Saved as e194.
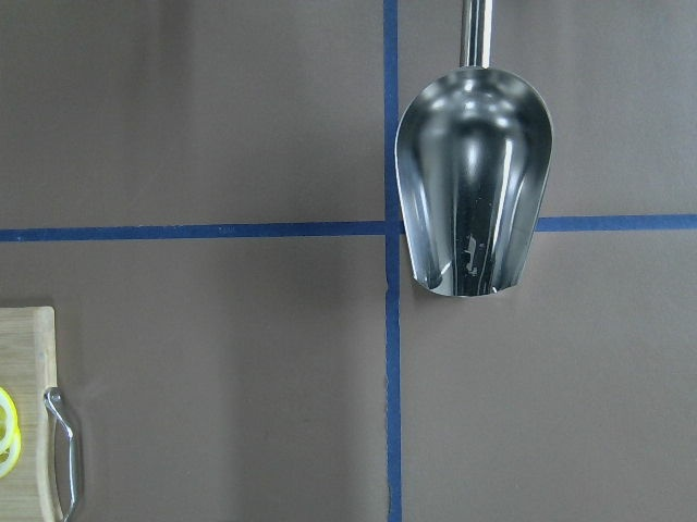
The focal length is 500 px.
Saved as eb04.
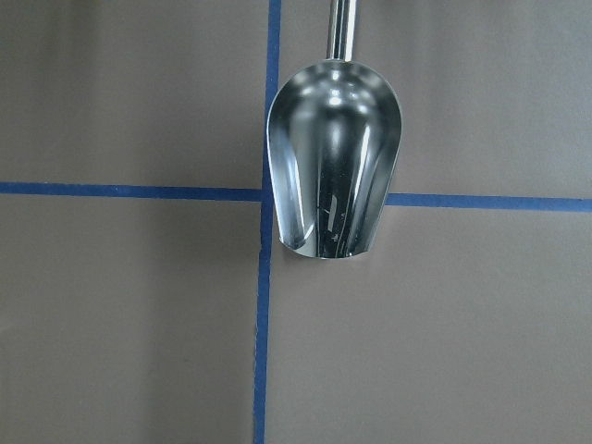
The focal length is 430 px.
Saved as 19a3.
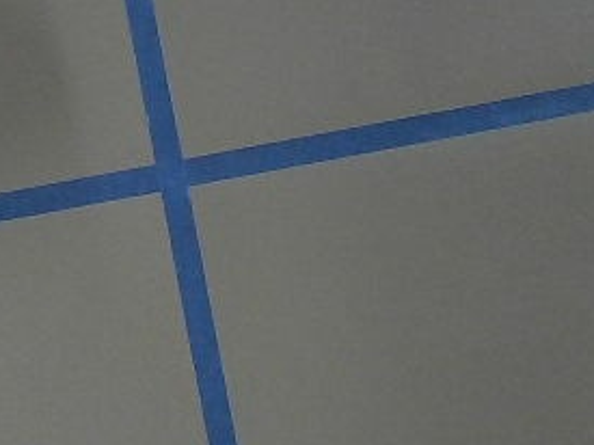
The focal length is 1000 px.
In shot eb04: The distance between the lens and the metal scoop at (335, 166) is 32 cm.
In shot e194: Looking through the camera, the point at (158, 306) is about 38 cm away.
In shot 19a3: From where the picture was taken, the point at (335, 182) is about 36 cm away.
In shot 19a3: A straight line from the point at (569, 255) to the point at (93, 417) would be 18 cm long.
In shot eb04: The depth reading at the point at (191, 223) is 35 cm.
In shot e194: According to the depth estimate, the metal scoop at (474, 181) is 32 cm from the camera.
